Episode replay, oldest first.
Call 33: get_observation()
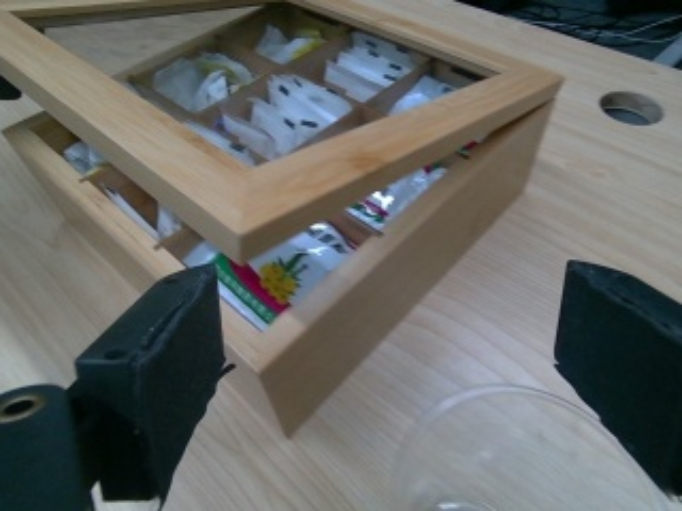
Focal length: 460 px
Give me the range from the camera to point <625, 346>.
7.6 cm
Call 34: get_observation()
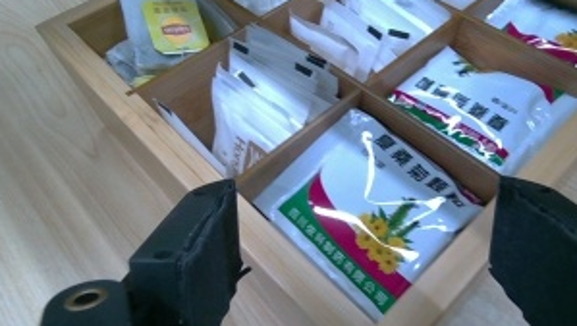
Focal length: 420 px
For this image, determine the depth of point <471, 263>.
12.2 cm
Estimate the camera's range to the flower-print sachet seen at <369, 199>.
14.9 cm
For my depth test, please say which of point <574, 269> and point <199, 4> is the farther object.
point <199, 4>
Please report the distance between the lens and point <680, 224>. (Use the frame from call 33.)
29.7 cm
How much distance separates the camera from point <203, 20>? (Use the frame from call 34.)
23.9 cm
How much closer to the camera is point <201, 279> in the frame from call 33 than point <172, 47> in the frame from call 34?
13.2 cm
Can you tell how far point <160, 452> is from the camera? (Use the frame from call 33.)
6.7 cm
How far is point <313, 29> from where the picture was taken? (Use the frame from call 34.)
20.9 cm
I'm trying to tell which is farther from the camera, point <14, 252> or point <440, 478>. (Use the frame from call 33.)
point <14, 252>
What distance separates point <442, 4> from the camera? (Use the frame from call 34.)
20.0 cm
